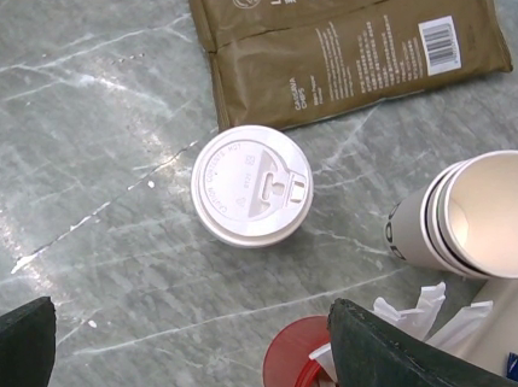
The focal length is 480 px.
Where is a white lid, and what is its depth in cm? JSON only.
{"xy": [252, 180], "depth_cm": 33.8}
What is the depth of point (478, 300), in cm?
44.1
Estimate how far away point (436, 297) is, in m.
0.243
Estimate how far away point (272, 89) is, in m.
0.437
